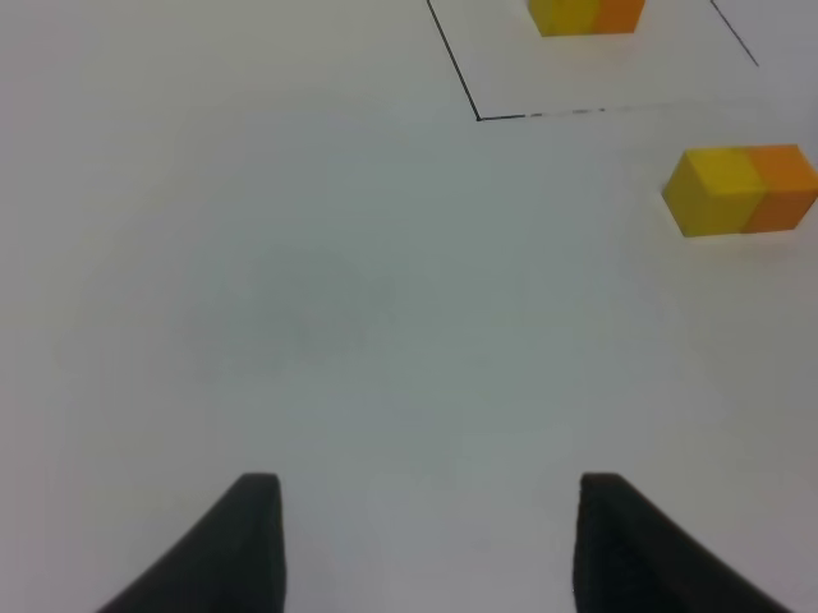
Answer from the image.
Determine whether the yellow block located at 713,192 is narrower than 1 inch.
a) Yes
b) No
b) No

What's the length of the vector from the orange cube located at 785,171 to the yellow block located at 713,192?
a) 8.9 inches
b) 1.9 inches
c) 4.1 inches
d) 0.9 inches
b) 1.9 inches

